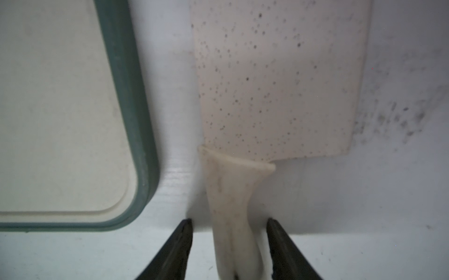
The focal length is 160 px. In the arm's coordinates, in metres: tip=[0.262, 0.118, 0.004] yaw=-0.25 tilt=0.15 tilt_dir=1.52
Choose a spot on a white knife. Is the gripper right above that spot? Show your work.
White knife: pixel (230, 210)
Going straight down, the gripper lands at: (224, 229)
Gap right in the image ≈ 0.002 m
Gap up in the image ≈ 0.023 m
Image right, in the arm's axes = (cos(yaw), sin(yaw)) = (cos(-0.25), sin(-0.25)) = (0.969, -0.247)
Image up, in the arm's axes = (-sin(yaw), cos(yaw)) = (0.247, 0.969)
Move = gap right × image right + gap up × image up = 0.002 × (0.969, -0.247) + 0.023 × (0.247, 0.969) = (0.008, 0.022) m
Goal = tip + move = (0.262, 0.118) + (0.008, 0.022) = (0.270, 0.140) m
Length of the move = √(0.008² + 0.022²) = 0.023 m
Lined up (within 0.02 m)? 0.023 ≥ 0.02, so no
